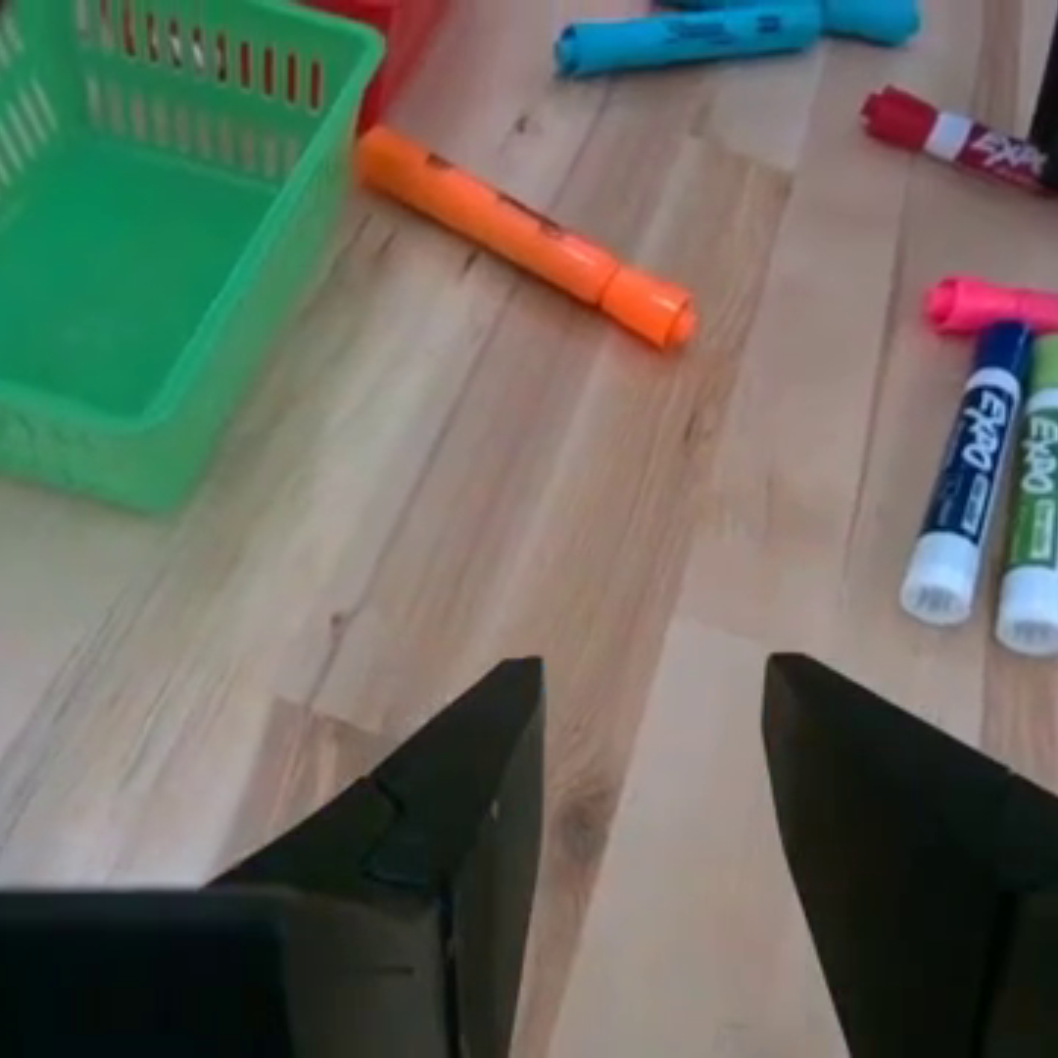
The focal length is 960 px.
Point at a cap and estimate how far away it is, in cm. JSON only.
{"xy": [645, 304], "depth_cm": 29.2}
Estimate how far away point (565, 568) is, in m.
0.254
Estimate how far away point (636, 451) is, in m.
0.279
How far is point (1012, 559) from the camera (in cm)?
26.6
